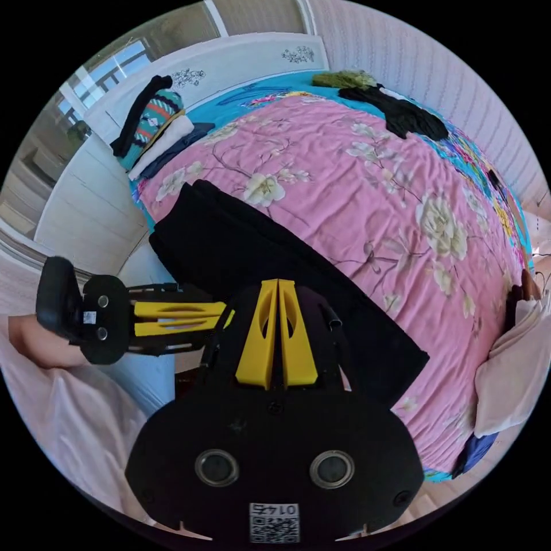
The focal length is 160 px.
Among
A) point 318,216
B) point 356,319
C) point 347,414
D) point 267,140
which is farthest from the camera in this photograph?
point 267,140

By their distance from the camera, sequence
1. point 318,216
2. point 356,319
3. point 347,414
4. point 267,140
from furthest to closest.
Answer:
point 267,140 → point 318,216 → point 356,319 → point 347,414

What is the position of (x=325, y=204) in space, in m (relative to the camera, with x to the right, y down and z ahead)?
(0.100, -0.157, 0.301)

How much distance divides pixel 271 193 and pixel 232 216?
10.3cm

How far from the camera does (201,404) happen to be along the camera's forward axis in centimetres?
4.3

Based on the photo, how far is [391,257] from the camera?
0.259 meters

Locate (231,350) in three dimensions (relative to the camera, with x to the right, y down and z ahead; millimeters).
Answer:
(-21, 32, 68)

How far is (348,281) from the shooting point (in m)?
0.252

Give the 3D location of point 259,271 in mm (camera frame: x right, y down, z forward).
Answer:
(-29, -15, 265)

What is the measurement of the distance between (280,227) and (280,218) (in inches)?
1.16

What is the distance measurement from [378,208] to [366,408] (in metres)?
0.372

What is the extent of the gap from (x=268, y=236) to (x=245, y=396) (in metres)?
0.258

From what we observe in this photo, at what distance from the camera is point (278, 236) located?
27.5 centimetres

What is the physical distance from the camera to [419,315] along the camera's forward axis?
0.223 meters

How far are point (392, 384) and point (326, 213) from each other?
34.0 cm

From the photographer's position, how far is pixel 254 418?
0.040 metres

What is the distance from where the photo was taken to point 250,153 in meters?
0.369

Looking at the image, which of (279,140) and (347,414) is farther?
(279,140)

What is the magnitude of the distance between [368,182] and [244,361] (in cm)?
42.9

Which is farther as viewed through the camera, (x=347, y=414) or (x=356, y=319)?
(x=356, y=319)

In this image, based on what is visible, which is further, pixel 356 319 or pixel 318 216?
pixel 318 216

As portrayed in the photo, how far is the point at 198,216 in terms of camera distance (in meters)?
0.309

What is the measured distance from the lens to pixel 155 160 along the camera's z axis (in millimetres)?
443
